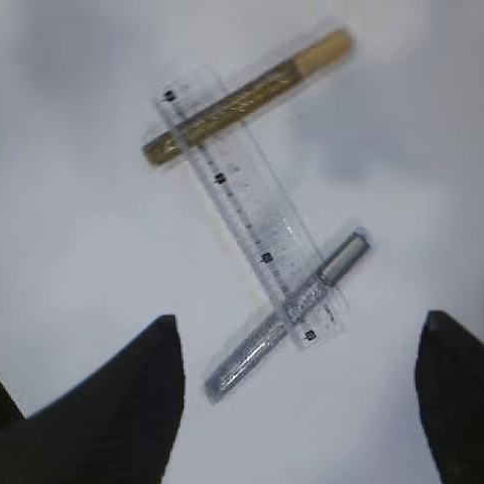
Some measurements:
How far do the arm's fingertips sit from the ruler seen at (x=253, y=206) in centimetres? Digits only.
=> 17.1
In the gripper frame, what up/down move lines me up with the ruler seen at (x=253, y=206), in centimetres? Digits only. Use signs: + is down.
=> 3.6
